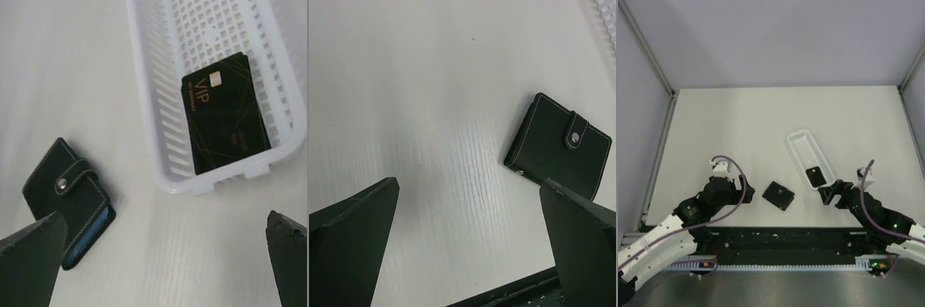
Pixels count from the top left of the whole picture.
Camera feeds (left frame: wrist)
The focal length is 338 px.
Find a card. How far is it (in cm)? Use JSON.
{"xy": [225, 114], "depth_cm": 24.5}
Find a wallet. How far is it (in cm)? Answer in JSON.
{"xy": [68, 199], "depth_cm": 30.0}
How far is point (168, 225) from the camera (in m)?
0.262
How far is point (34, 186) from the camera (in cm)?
33.5
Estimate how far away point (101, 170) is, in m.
0.314
